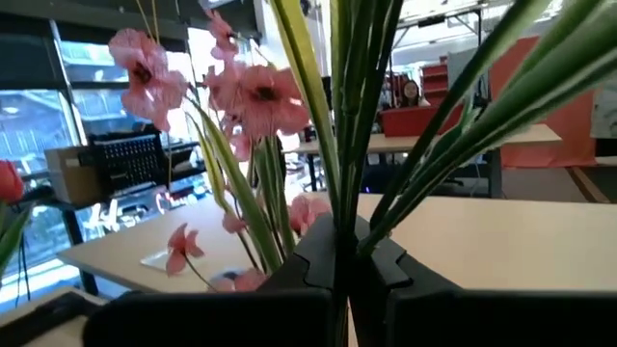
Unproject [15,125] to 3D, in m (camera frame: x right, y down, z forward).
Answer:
(-2.673, -0.434, 2.779)

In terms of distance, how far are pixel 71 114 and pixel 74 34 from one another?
0.797 meters

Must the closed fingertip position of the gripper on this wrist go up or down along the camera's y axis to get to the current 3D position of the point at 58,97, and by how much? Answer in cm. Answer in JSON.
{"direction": "up", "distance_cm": 76.7}

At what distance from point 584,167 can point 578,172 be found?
26.5 centimetres

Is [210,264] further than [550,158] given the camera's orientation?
No

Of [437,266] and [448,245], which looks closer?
[437,266]

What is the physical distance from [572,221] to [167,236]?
112.8 cm

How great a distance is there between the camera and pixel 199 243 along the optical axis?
35.93 inches

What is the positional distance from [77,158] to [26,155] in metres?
1.369

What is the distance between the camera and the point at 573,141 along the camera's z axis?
4.254 m

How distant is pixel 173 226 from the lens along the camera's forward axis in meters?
1.112

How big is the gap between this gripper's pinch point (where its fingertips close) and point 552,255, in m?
0.700

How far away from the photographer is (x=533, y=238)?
690 mm

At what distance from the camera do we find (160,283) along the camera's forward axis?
703 mm

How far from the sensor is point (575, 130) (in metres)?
4.229

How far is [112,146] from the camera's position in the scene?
6.806 ft

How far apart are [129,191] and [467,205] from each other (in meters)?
2.172

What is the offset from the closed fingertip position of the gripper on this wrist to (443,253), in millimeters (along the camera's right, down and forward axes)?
(272, 153, 573)

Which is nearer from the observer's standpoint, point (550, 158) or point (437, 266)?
point (437, 266)

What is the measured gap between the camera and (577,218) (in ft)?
2.513

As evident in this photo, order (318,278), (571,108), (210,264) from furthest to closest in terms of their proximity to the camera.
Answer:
1. (571,108)
2. (210,264)
3. (318,278)

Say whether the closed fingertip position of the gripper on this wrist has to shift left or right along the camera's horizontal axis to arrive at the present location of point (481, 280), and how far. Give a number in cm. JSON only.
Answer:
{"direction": "right", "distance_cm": 29.3}

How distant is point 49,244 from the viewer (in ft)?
8.185

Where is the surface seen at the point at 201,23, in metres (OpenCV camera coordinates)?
(-1.532, -2.054, 4.243)

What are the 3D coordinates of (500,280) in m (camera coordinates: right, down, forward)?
(0.333, 0.191, 0.556)

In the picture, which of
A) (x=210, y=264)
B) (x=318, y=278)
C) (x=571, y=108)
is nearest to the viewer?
(x=318, y=278)

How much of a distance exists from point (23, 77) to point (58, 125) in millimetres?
476
